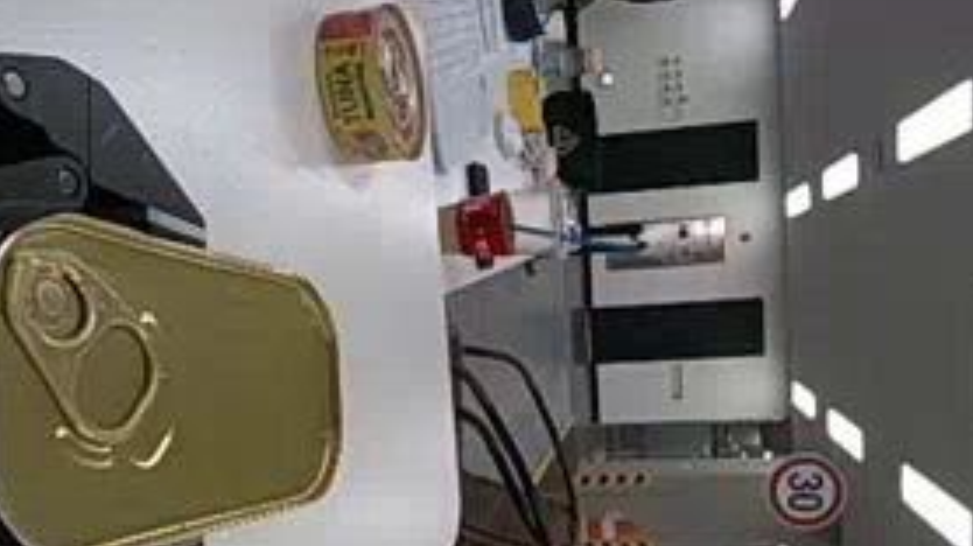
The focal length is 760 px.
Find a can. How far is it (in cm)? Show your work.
Position in the image: (369, 78)
Endpoints: (364, 13), (376, 160)
Span in the image = √((376 − 364)² + (160 − 13)²) = 147 px
Physical span ≈ 6.8 cm
Depth = focal length × physical span / span in the image = 760 × 6.8 / 147 = 35.2 cm
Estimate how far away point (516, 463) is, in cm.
157.5
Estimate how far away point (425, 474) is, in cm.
49.8
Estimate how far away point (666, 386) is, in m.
9.09
